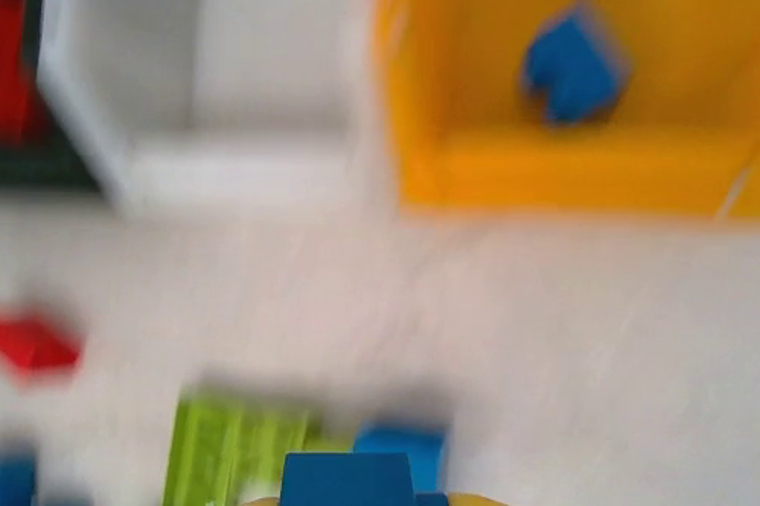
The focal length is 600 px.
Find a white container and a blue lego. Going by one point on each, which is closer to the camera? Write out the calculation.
White container: pixel (195, 73), depth ≈ 26.4 cm
Blue lego: pixel (573, 66), depth ≈ 19.4 cm
Compare the depths: 19.4 < 26.4
Closer: blue lego
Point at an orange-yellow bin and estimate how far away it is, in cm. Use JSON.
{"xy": [730, 26], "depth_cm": 20.9}
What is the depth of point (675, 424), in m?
0.22
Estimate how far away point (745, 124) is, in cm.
19.6
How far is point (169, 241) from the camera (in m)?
0.28
